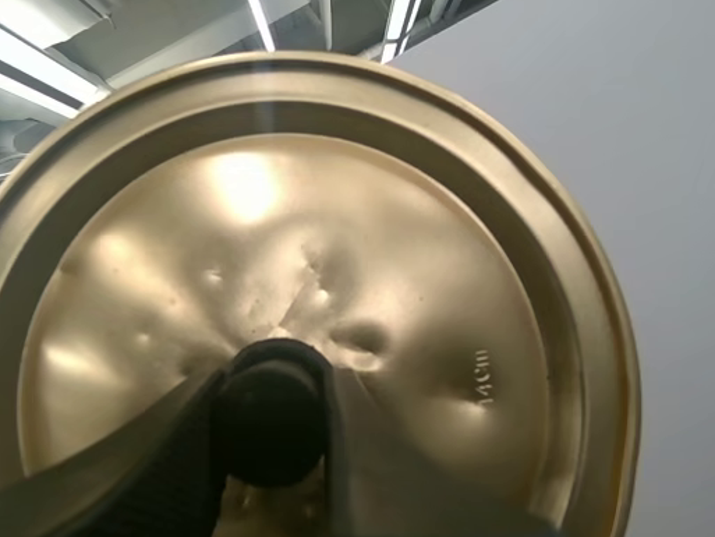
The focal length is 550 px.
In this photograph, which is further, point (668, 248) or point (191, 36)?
point (191, 36)

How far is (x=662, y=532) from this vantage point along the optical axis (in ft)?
1.198

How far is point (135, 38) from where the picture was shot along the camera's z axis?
51.10 inches

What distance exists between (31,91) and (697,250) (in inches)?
50.26

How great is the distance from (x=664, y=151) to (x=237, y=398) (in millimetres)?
332

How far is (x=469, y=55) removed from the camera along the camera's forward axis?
339 millimetres

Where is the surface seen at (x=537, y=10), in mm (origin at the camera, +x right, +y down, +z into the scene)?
(113, -162, 340)

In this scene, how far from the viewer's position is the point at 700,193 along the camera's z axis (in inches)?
13.62

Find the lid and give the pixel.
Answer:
[435, 274]

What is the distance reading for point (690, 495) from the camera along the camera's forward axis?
0.363 m

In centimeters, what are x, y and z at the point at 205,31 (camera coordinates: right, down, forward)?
(-40.4, -63.1, 140.2)

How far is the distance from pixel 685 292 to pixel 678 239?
3.3 cm

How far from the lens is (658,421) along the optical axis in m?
0.355

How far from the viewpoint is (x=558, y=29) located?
34.1cm

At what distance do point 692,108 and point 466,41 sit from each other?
14.7 centimetres

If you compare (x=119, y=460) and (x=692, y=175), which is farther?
(x=692, y=175)

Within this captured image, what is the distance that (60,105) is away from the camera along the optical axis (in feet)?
4.027

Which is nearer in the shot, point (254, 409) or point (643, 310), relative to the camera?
point (254, 409)
